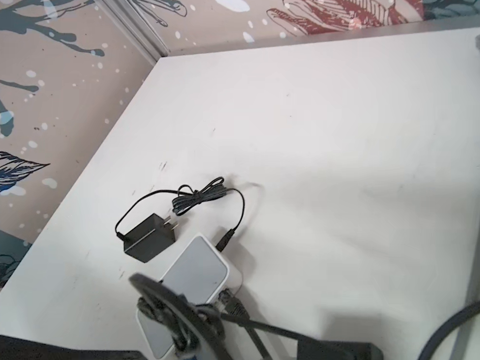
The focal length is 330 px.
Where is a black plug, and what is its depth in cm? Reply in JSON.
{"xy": [150, 237], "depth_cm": 37.1}
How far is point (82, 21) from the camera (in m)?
0.64
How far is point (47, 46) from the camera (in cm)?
60.5
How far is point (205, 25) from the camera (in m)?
0.60
